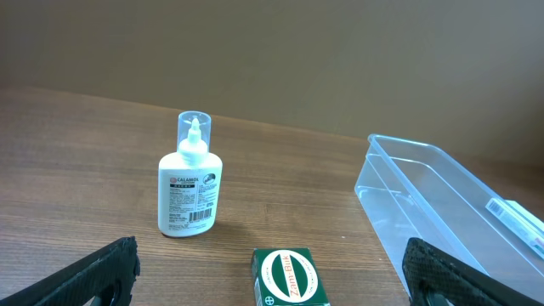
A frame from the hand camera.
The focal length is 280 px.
Question: Fingertips: closer than 8 cm to the green Zam-Buk box at (289, 276)?
Answer: No.

